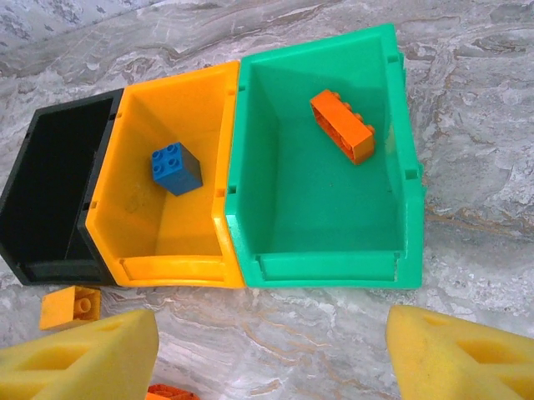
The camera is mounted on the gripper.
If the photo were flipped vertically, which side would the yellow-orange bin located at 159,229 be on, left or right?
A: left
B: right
A
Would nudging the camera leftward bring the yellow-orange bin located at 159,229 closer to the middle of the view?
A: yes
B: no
A
